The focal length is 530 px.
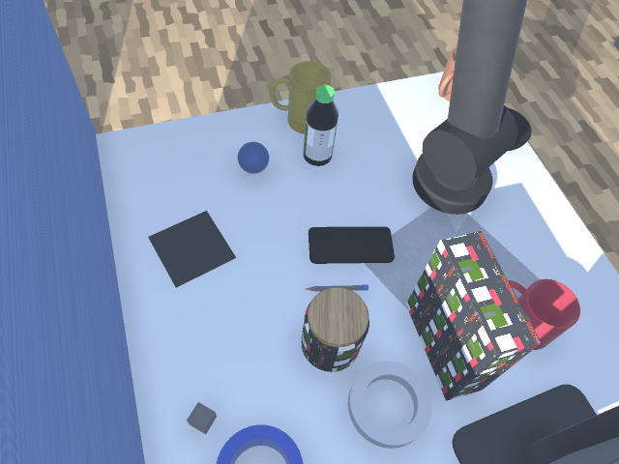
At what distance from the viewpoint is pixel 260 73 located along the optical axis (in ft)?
6.91

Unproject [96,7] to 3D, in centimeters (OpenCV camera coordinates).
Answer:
(-91.1, -96.0, 225.4)

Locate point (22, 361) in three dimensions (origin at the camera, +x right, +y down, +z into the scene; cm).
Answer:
(-19.1, 8.6, 35.2)

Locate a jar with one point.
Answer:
(334, 329)

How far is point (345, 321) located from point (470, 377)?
17.3 cm

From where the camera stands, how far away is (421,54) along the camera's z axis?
2233 mm

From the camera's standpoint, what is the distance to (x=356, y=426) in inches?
28.80

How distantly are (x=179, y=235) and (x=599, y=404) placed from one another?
0.70 m

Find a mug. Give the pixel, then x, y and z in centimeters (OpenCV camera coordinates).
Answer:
(299, 94), at (-1.8, -24.6, 94.0)

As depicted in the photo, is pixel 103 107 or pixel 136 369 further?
pixel 103 107

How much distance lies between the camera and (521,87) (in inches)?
85.32

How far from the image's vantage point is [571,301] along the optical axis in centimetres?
78.0

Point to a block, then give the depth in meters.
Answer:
[201,418], 0.706 meters

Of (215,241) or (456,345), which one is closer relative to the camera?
(456,345)

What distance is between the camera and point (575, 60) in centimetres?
228.2

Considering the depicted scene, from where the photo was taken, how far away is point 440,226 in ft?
3.04

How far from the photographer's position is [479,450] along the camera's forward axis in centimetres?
72.4

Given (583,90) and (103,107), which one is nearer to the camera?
(103,107)

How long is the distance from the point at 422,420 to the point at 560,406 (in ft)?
0.69

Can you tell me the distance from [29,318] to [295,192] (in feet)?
1.98
